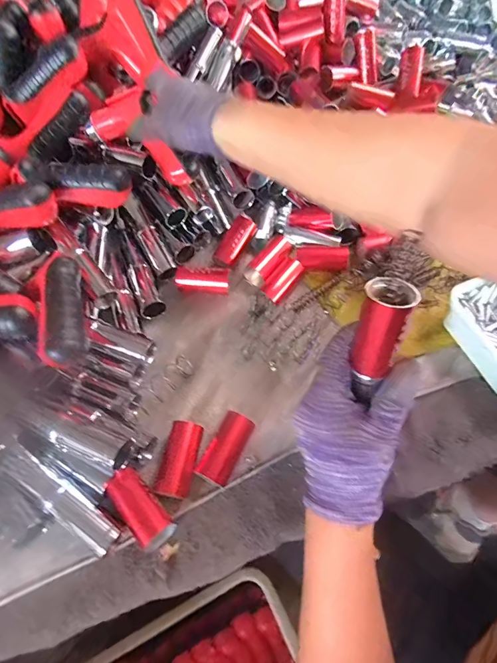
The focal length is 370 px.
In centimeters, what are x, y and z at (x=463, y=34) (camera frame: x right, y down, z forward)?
(32.7, -45.3, 56.4)

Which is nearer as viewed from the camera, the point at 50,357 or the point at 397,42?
the point at 50,357

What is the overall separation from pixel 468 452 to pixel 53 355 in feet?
1.231

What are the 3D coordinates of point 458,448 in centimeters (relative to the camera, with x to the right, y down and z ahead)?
(19.1, 10.7, 33.9)

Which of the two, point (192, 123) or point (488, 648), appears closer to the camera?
point (488, 648)

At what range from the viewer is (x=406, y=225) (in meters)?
0.263

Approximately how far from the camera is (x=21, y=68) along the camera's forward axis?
45.1cm

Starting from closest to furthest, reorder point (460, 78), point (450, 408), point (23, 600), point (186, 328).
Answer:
point (23, 600), point (450, 408), point (186, 328), point (460, 78)

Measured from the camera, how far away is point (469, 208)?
0.751ft

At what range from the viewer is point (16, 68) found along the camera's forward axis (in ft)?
1.465

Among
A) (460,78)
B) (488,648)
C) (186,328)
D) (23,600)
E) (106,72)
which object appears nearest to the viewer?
(488,648)

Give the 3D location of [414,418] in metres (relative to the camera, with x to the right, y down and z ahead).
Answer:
(0.157, 0.082, 0.349)

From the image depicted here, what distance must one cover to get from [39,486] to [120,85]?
0.506m

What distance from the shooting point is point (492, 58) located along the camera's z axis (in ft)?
1.774

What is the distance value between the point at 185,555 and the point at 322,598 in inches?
4.45

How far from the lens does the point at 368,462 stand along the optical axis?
0.826 feet

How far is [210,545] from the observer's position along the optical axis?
1.001 ft

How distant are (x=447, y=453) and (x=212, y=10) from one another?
0.667 metres

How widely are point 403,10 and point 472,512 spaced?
0.921 m

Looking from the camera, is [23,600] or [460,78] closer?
[23,600]

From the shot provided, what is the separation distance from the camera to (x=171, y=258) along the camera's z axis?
0.447m

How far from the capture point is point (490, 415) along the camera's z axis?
0.355 meters

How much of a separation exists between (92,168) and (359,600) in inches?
18.07
